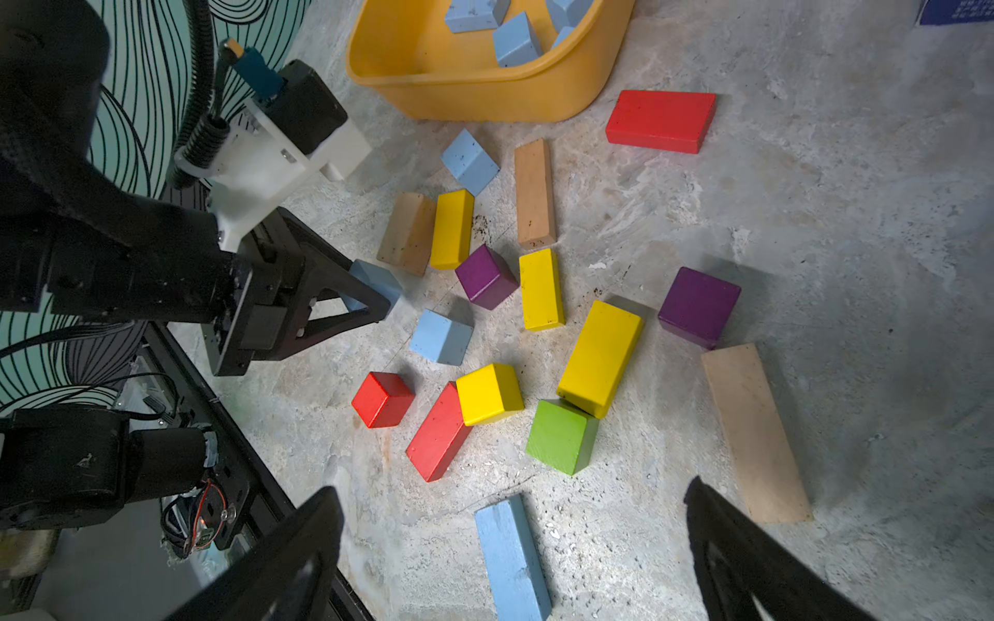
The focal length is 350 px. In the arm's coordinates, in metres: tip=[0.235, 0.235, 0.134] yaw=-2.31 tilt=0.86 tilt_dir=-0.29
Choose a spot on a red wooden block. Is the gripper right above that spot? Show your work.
Red wooden block: at (657, 119)
Spot straight below the gripper: (605, 459)
Gap right in the image: about 0.051 m
Gap up in the image: about 0.194 m
Image right, in the arm's axes = (cos(yaw), sin(yaw)) = (cos(-2.31), sin(-2.31)) = (-0.674, -0.739)
Image up, in the arm's axes = (-sin(yaw), cos(yaw)) = (0.739, -0.674)
Move = gap right * image right + gap up * image up = 0.051 * (-0.674, -0.739) + 0.194 * (0.739, -0.674) = (0.109, -0.168) m
Goal = tip + move = (0.235, 0.235) + (0.109, -0.168) = (0.344, 0.067) m
Distance to move = sqrt(0.109^2 + (-0.168)^2) = 0.200 m
Lined up (within 0.02 m)? 0.200 >= 0.02, so no
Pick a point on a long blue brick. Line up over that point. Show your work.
Long blue brick: at (519, 589)
Spot straight below the gripper: (605, 459)
Gap right in the image: about -0.051 m
Gap up in the image: about -0.068 m
Image right, in the arm's axes = (cos(yaw), sin(yaw)) = (cos(-2.31), sin(-2.31)) = (-0.674, -0.739)
Image up, in the arm's axes = (-sin(yaw), cos(yaw)) = (0.739, -0.674)
Move = gap right * image right + gap up * image up = -0.051 * (-0.674, -0.739) + (-0.068) * (0.739, -0.674) = (-0.016, 0.084) m
Goal = tip + move = (0.235, 0.235) + (-0.016, 0.084) = (0.219, 0.319) m
Distance to move = sqrt((-0.016)^2 + 0.084^2) = 0.086 m
Lined up before moving (within 0.02 m)? 0.086 >= 0.02, so no
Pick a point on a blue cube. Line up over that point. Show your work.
Blue cube: at (467, 160)
Spot straight below the gripper: (605, 459)
Gap right in the image: about -0.083 m
Gap up in the image: about 0.200 m
Image right, in the arm's axes = (cos(yaw), sin(yaw)) = (cos(-2.31), sin(-2.31)) = (-0.674, -0.739)
Image up, in the arm's axes = (-sin(yaw), cos(yaw)) = (0.739, -0.674)
Move = gap right * image right + gap up * image up = -0.083 * (-0.674, -0.739) + 0.200 * (0.739, -0.674) = (0.204, -0.073) m
Goal = tip + move = (0.235, 0.235) + (0.204, -0.073) = (0.439, 0.162) m
Distance to move = sqrt(0.204^2 + (-0.073)^2) = 0.217 m
Lined up before moving (within 0.02 m)? 0.217 >= 0.02, so no
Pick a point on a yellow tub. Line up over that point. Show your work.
Yellow tub: at (419, 63)
Spot straight below the gripper: (605, 459)
Gap right in the image: about -0.159 m
Gap up in the image: about 0.346 m
Image right, in the arm's axes = (cos(yaw), sin(yaw)) = (cos(-2.31), sin(-2.31)) = (-0.674, -0.739)
Image up, in the arm's axes = (-sin(yaw), cos(yaw)) = (0.739, -0.674)
Move = gap right * image right + gap up * image up = -0.159 * (-0.674, -0.739) + 0.346 * (0.739, -0.674) = (0.363, -0.116) m
Goal = tip + move = (0.235, 0.235) + (0.363, -0.116) = (0.598, 0.119) m
Distance to move = sqrt(0.363^2 + (-0.116)^2) = 0.381 m
Lined up before moving (within 0.02 m)? 0.381 >= 0.02, so no
